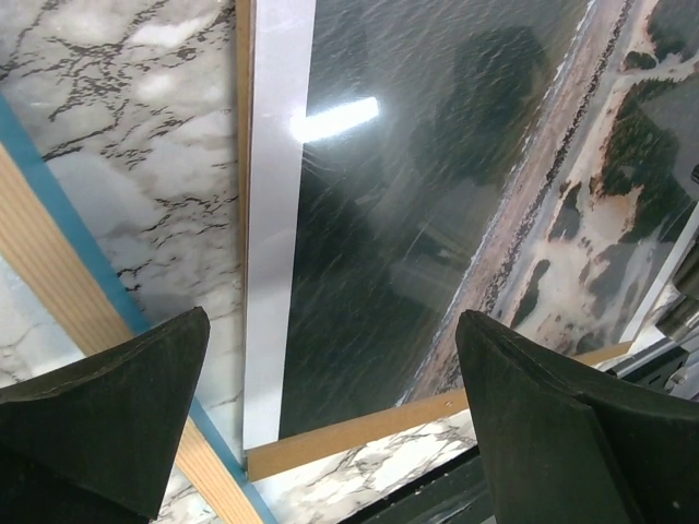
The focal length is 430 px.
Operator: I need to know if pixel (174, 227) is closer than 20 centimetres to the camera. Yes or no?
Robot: yes
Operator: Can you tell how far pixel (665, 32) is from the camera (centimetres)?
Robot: 18.1 centimetres
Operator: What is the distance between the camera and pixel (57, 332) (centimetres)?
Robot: 13.9 centimetres
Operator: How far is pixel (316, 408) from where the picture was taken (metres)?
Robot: 0.208 metres
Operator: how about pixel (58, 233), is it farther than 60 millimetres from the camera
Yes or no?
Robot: yes
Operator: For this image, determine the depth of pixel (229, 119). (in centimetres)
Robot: 12.8 centimetres
